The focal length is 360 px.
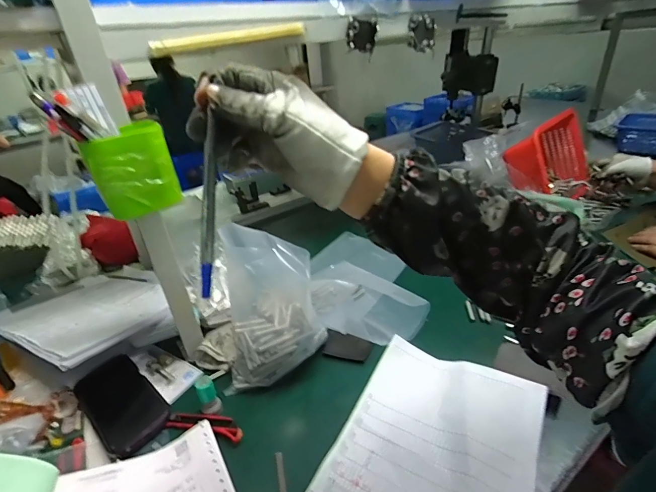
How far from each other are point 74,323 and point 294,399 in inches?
14.59

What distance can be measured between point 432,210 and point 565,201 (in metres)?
0.742

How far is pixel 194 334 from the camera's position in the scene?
0.542 m

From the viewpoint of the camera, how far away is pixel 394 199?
0.247 metres

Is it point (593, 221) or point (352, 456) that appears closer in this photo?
point (352, 456)

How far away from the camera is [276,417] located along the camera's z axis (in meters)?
0.501

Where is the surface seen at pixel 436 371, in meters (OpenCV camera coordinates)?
(0.153, 0.176, 0.500)

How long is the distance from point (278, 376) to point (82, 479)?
0.236 meters

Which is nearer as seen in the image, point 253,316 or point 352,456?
point 352,456

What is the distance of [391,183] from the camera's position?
0.245 m

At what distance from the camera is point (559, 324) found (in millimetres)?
242

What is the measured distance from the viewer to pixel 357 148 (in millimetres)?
237

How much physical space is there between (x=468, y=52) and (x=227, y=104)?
1471 millimetres

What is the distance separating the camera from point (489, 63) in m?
1.233

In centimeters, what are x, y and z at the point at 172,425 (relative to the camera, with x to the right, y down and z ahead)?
(-20.3, 23.5, 46.6)

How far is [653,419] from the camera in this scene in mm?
188

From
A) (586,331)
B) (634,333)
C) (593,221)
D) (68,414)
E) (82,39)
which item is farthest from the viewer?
(593,221)

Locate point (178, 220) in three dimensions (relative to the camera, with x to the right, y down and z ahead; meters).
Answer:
(-0.285, -0.049, 0.678)

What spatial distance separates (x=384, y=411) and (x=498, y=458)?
0.446ft

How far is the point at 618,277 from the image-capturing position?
23.5 cm

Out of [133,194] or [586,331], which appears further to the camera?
[133,194]

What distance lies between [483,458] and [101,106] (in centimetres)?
55.2

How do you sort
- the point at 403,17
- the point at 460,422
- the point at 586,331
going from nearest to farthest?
the point at 586,331 → the point at 460,422 → the point at 403,17
